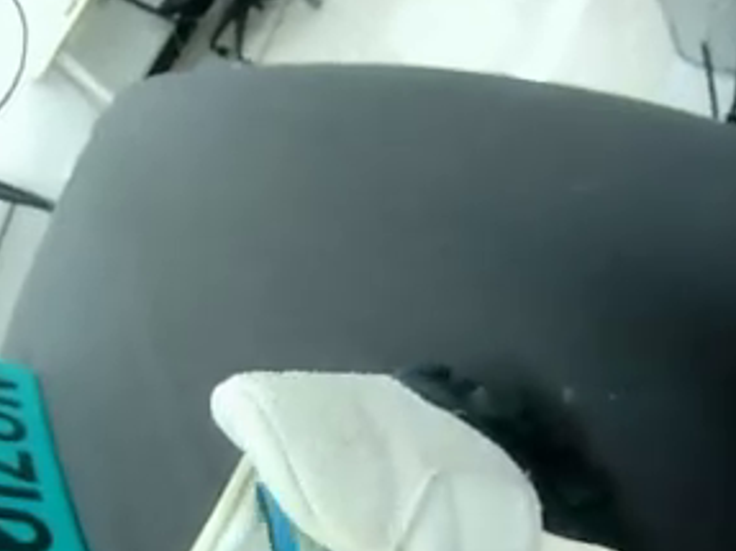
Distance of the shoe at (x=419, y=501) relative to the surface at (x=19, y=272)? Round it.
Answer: 3.10 m
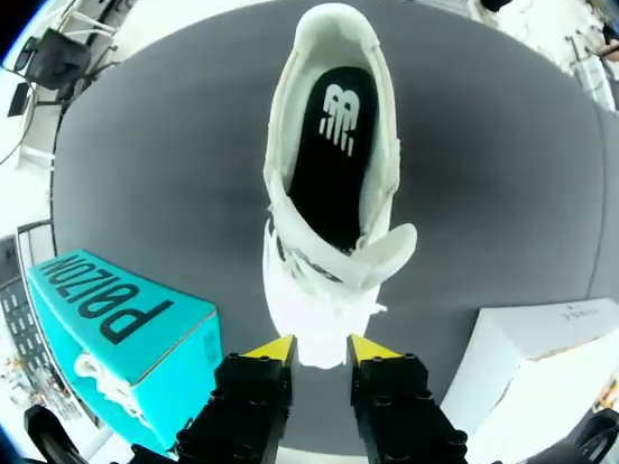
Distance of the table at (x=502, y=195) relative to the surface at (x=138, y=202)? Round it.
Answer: 0.45 m
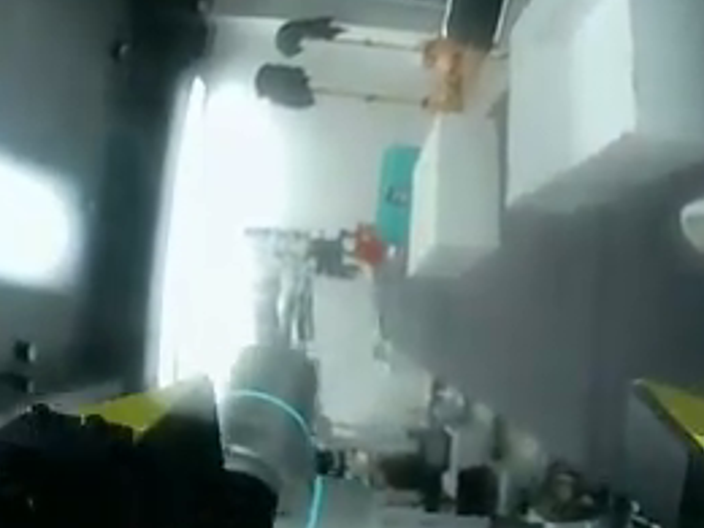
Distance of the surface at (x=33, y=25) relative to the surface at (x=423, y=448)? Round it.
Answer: 3.64 m
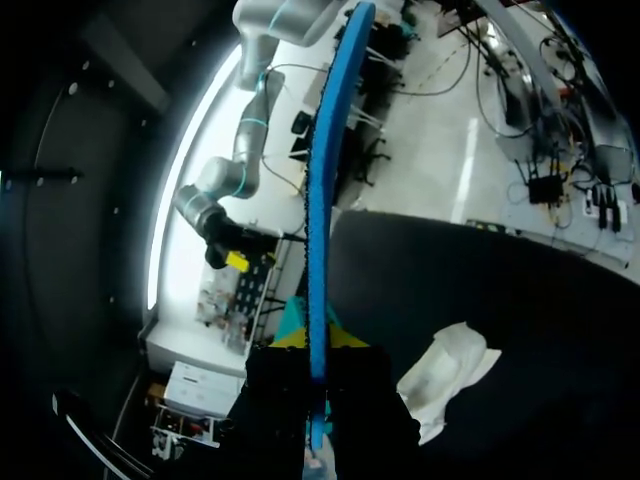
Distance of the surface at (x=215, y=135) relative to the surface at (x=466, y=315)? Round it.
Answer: 3.45 m
